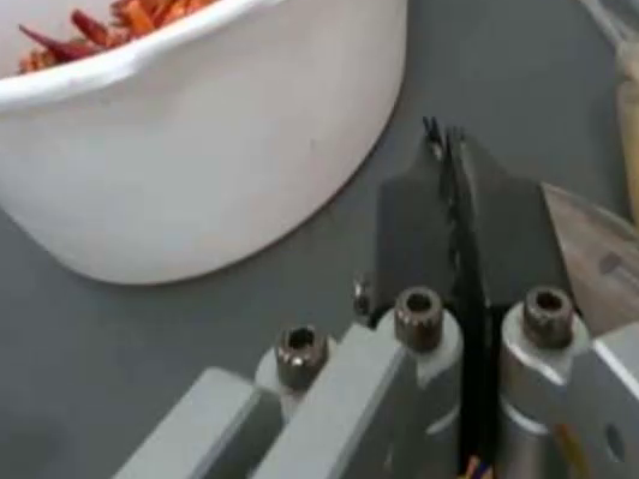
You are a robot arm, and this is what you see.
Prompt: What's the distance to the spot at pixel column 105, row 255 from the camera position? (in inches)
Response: about 8.7 in

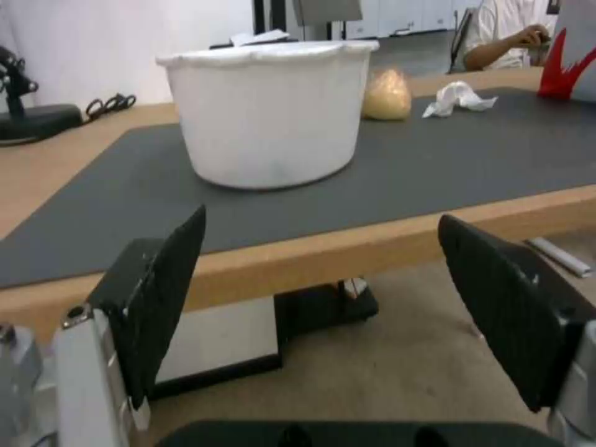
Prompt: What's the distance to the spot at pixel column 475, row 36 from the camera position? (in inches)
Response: about 73.3 in

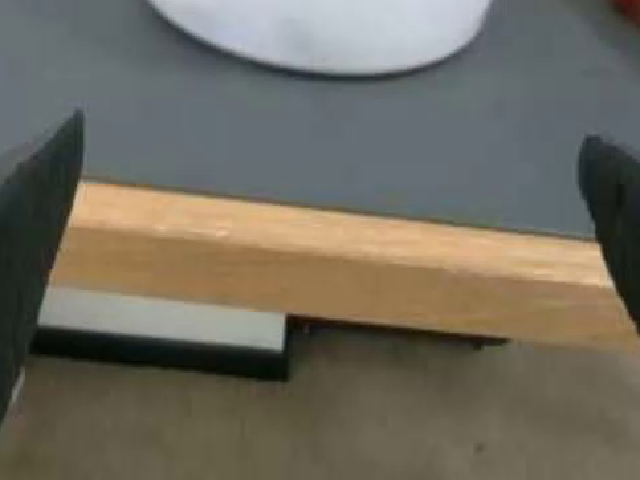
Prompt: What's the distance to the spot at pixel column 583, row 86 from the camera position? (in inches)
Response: about 12.3 in

